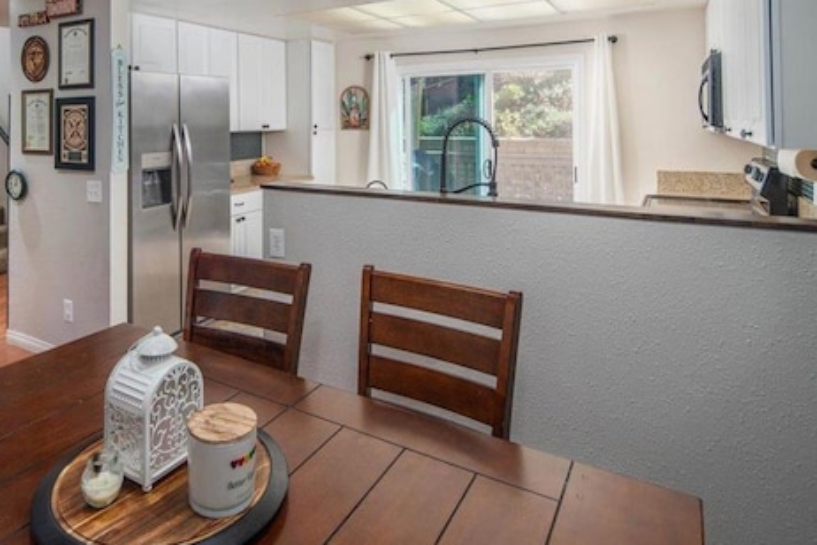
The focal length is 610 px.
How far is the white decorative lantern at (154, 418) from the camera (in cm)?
103.9
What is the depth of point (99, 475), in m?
1.008
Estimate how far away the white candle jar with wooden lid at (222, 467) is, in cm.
96.1
